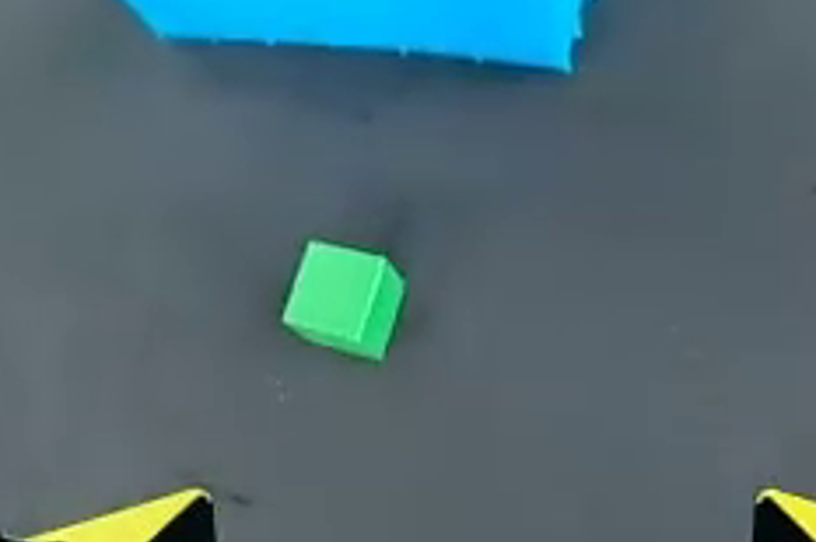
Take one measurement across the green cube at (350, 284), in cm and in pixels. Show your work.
True size ≈ 3.4 cm
Opposite edges: (330, 346), (362, 250)
Size in pixels = sqrt((362 - 330)^2 + (346 - 250)^2) = 101 px
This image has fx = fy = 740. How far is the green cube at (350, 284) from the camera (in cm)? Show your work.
Depth = focal length * true size / size in pixels = 740 * 3.4 / 101 = 24.9 cm
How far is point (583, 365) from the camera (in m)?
0.248
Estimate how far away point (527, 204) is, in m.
0.274
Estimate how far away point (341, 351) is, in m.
0.259
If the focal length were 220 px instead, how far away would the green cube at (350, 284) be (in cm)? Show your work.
Depth = focal length * true size / size in pixels = 220 * 3.4 / 101 = 7.4 cm
